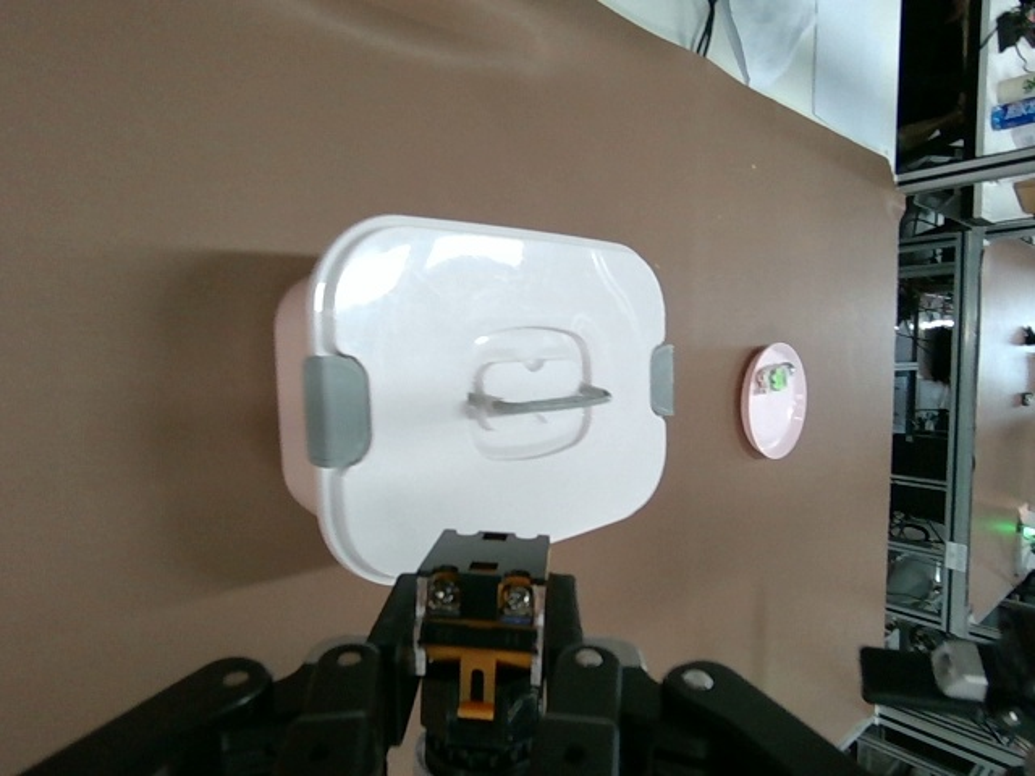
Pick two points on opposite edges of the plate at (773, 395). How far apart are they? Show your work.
True span ≈ 17.9 cm
Edge pixels: (773, 345), (773, 458)
Apparent span = 458 − 345 = 113 px
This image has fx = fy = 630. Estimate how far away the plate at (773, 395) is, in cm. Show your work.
Distance = focal length × true span / apparent span = 630 × 17.9 / 113 = 99.8 cm
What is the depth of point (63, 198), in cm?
39.7
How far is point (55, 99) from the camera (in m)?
0.392
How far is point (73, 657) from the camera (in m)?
0.412
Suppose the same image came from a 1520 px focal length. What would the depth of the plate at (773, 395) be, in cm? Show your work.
Distance = focal length × true span / apparent span = 1520 × 17.9 / 113 = 240.8 cm
